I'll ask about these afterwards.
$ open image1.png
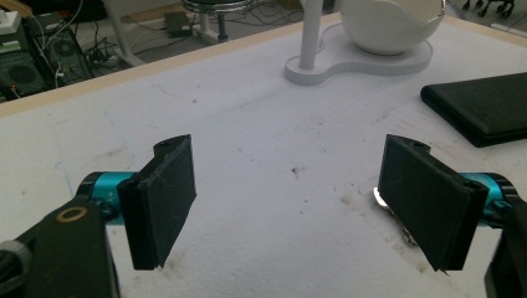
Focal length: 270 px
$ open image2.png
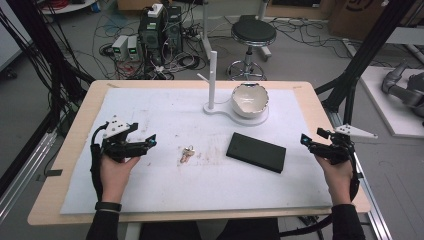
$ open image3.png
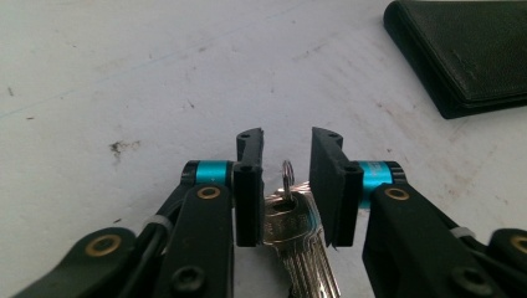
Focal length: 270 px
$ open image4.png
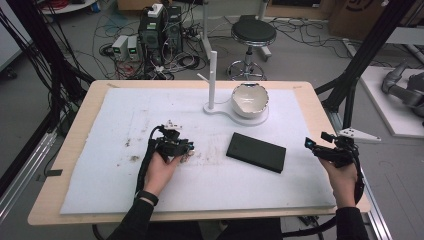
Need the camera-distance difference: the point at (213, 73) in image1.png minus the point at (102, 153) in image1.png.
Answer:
About 4.3 inches
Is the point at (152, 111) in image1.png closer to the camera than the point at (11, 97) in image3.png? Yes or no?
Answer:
No
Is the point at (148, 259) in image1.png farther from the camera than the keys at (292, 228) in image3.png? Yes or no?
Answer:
No
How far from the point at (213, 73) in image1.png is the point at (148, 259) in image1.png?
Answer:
About 12.8 inches
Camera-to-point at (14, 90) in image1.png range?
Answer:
About 43.8 inches
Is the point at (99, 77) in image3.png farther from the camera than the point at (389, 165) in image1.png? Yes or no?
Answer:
Yes
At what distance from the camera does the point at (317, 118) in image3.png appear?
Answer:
About 6.0 inches
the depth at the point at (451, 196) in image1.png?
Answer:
About 2.8 inches
